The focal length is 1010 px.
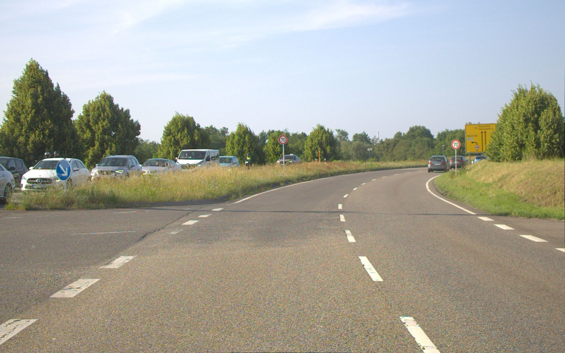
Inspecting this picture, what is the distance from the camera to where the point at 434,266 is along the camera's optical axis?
14436mm

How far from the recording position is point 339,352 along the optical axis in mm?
7846

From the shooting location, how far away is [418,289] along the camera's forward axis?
11.7 m

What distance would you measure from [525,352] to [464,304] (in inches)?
102

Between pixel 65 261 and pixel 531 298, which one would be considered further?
pixel 65 261

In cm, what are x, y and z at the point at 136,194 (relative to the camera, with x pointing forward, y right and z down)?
(2983, -426, 63)

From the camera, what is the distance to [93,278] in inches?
497

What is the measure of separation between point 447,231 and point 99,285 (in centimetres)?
1092

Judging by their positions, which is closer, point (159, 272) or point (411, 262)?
point (159, 272)

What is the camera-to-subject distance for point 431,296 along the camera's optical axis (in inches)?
440

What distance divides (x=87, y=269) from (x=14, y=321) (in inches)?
163

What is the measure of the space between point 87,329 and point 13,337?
27.0 inches

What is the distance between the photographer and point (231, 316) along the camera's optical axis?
9681mm

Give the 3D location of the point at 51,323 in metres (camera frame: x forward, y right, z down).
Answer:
(9.20, -2.09, 1.36)

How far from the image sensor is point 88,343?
8191 mm

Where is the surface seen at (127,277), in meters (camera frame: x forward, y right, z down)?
(12.66, -1.92, 1.30)

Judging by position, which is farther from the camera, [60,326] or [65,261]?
[65,261]

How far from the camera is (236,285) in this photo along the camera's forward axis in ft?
39.3

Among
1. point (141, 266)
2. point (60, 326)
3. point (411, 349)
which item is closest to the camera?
point (411, 349)

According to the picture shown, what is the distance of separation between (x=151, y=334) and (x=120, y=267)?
5.22m

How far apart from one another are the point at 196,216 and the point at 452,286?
554 inches

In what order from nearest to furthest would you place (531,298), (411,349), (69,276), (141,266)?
(411,349) < (531,298) < (69,276) < (141,266)

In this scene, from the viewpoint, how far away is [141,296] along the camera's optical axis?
1107cm
